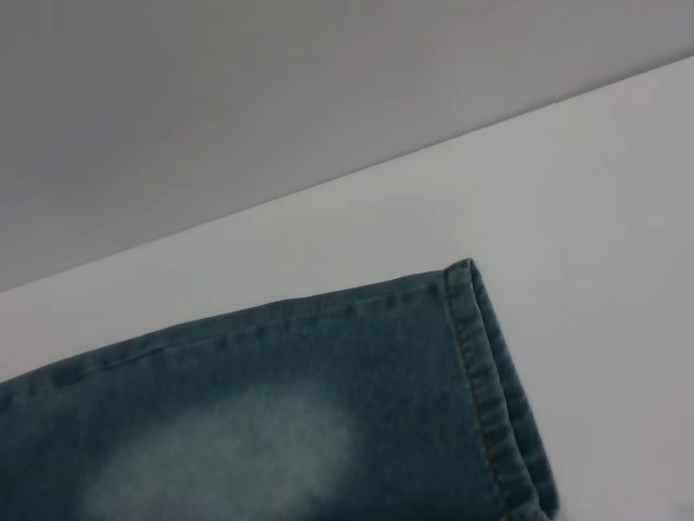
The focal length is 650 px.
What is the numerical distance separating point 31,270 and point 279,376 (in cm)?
27.7

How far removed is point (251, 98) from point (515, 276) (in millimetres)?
204

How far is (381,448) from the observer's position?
0.355m

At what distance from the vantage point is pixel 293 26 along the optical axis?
0.391m

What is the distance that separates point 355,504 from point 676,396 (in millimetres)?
167

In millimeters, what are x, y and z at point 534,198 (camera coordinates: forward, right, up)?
(423, 115, 41)

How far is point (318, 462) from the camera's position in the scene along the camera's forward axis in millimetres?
364

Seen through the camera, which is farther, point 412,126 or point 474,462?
point 412,126

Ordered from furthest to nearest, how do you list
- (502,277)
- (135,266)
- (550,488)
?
(135,266)
(502,277)
(550,488)

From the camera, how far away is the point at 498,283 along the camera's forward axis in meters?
0.393

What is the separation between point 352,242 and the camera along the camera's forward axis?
45.7 cm

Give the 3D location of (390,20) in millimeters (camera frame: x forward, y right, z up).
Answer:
(396, 22, 145)

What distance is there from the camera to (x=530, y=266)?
15.43 inches

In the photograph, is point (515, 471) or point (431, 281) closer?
point (515, 471)

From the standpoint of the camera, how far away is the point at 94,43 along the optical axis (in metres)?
0.387

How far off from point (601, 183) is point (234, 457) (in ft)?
0.909

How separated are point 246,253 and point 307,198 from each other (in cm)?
6.3

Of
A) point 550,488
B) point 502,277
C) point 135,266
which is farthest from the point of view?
point 135,266

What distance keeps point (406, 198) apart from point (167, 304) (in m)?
0.192

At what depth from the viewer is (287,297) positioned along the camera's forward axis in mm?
447

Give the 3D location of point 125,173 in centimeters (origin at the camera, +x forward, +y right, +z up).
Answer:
(47.5, -16.5, 6.4)

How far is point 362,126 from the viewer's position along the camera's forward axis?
0.464 metres
